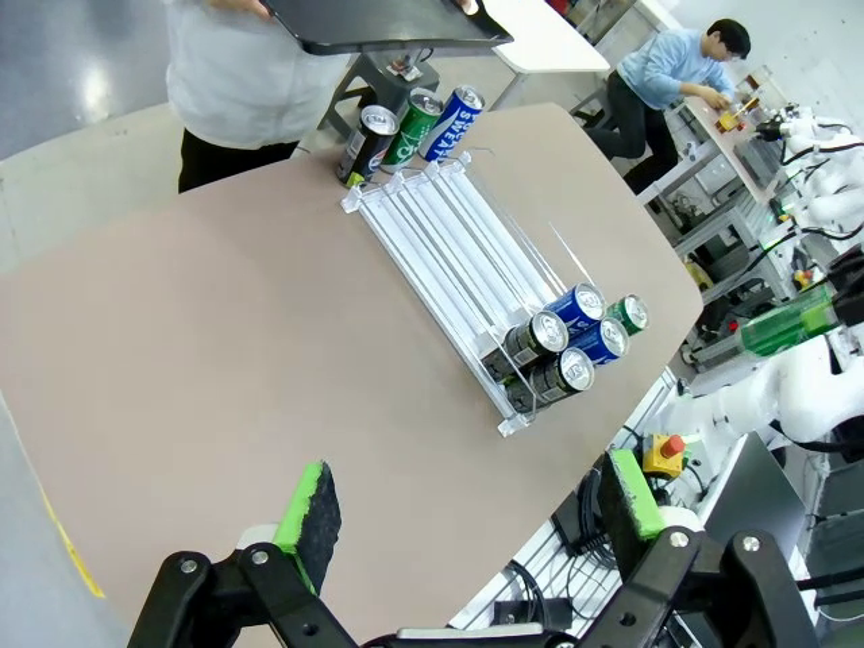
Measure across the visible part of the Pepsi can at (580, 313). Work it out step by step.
Physical span ≈ 5.1 cm
Opposite edges: (567, 292), (590, 327)
Apparent span = sqrt((590 - 567)^2 + (327 - 292)^2) = 42 px
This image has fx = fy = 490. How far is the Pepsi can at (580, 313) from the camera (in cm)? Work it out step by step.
Depth = focal length * physical span / apparent span = 490 * 5.1 / 42 = 59.5 cm
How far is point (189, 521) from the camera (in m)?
0.41
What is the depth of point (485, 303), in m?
0.68
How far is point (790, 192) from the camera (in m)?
2.19
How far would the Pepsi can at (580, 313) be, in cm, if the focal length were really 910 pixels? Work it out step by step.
Depth = focal length * physical span / apparent span = 910 * 5.1 / 42 = 110.5 cm
